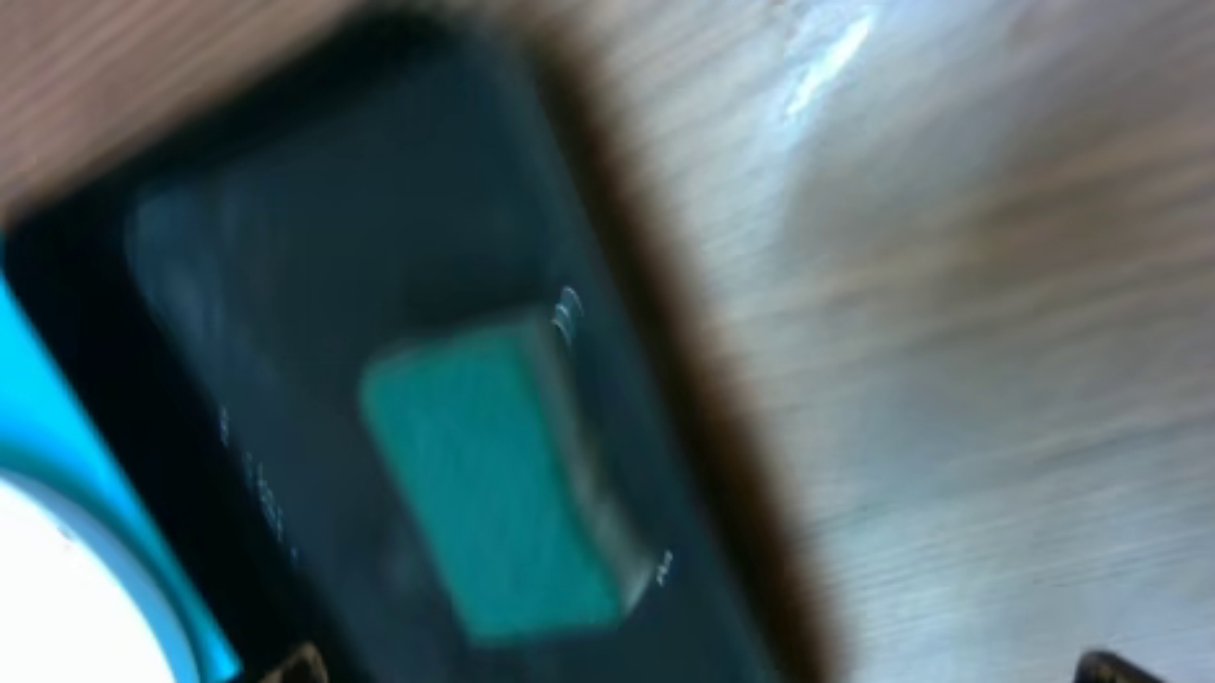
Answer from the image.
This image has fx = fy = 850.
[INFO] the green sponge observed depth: 23.4 centimeters.
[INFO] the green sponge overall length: 9.5 centimeters.
